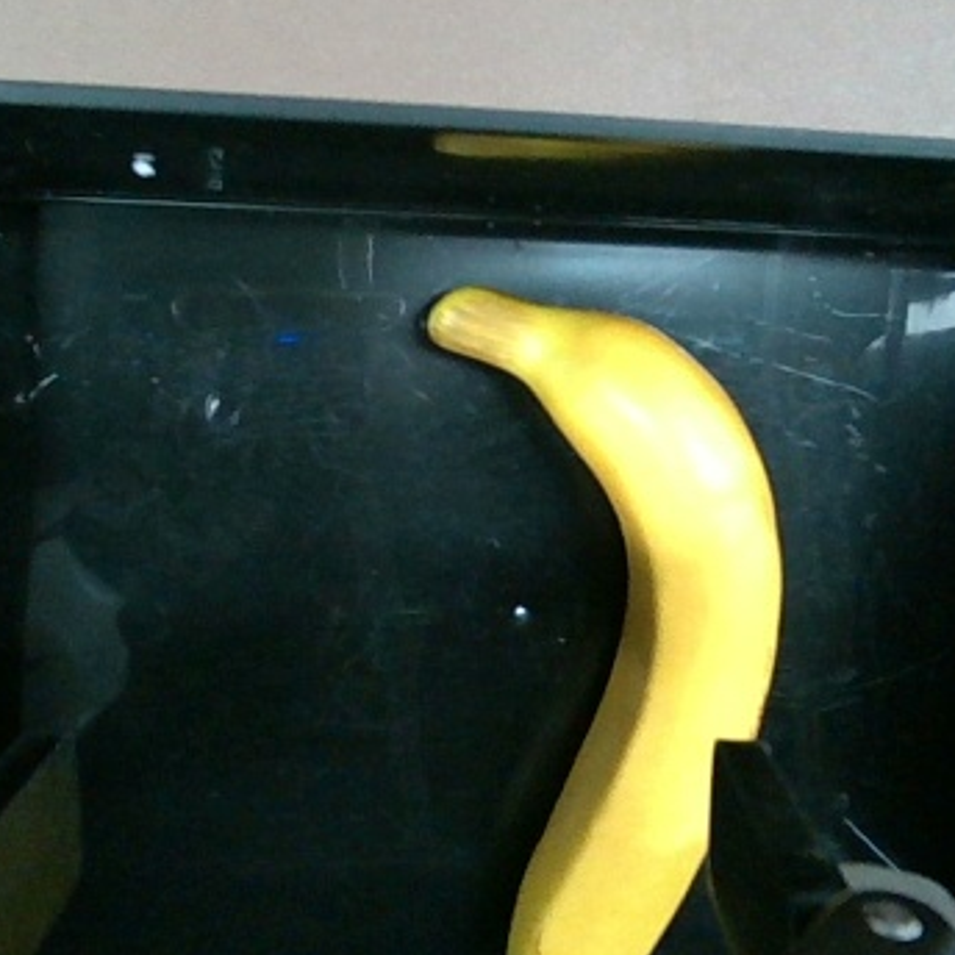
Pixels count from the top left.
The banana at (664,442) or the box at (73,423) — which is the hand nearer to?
the banana
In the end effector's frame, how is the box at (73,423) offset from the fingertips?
left by 8.8 cm, up by 4.5 cm, forward by 11.2 cm
